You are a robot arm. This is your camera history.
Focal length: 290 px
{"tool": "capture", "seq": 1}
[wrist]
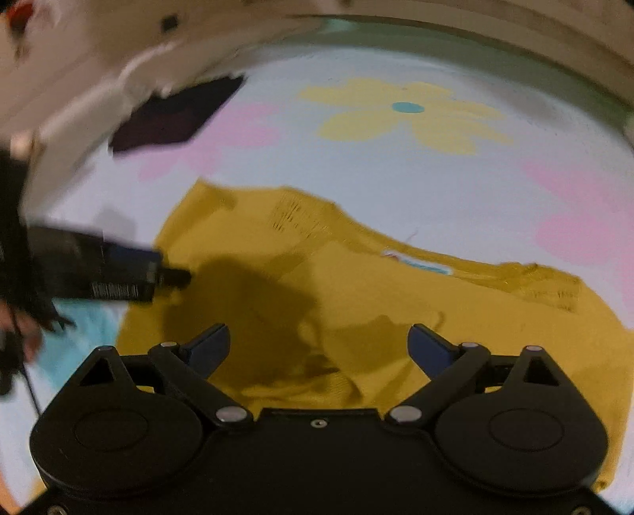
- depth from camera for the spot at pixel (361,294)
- Roughly 195 mm
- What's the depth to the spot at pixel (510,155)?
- Roughly 279 mm
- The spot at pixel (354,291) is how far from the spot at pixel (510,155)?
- Roughly 261 mm
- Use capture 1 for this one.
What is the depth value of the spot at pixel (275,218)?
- Roughly 244 mm
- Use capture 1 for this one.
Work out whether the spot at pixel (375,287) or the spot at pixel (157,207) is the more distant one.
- The spot at pixel (157,207)
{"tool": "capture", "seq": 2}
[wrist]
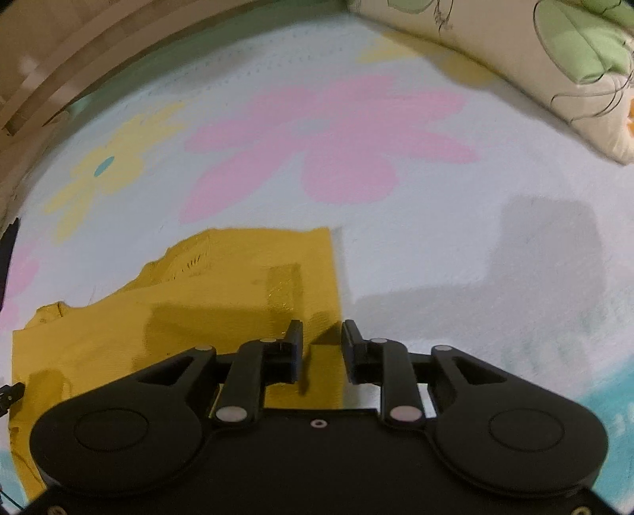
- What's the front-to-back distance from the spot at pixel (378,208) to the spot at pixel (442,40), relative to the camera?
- Roughly 75 mm
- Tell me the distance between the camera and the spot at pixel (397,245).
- Roughly 180 mm
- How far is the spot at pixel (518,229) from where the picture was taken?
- Roughly 165 mm
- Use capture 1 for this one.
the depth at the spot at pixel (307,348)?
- Roughly 178 mm
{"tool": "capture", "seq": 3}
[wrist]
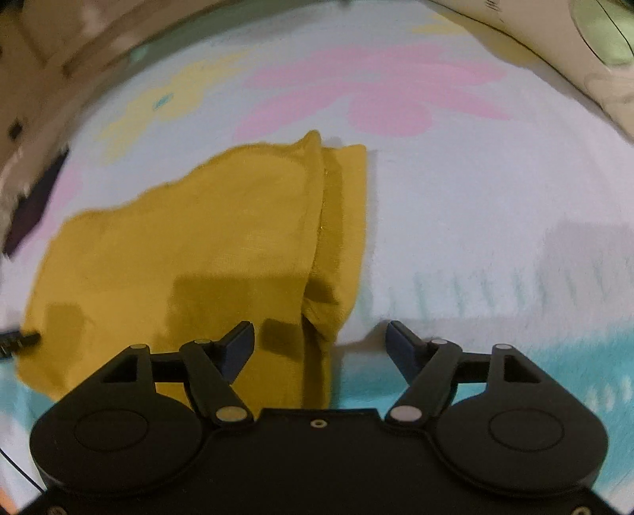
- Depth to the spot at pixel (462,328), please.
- Roughly 128 mm
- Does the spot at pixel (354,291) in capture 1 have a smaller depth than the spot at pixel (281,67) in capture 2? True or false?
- True
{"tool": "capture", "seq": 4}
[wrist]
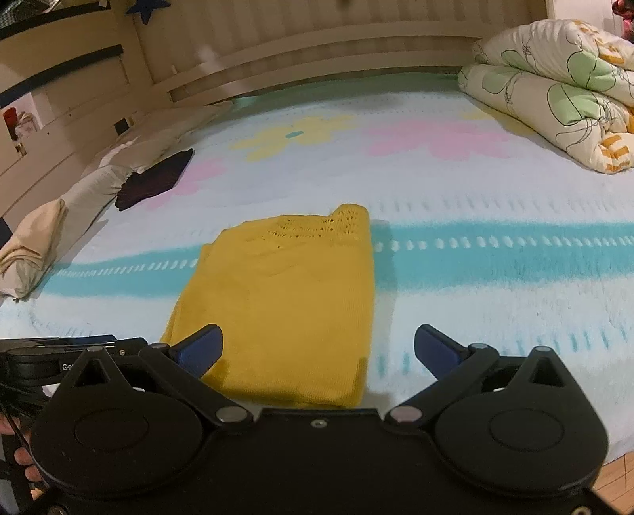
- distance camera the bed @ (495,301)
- Roughly 222 mm
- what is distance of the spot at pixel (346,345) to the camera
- Roughly 207 mm
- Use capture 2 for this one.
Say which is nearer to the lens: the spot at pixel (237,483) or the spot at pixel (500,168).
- The spot at pixel (237,483)
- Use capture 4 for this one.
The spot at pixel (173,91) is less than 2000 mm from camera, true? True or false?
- True
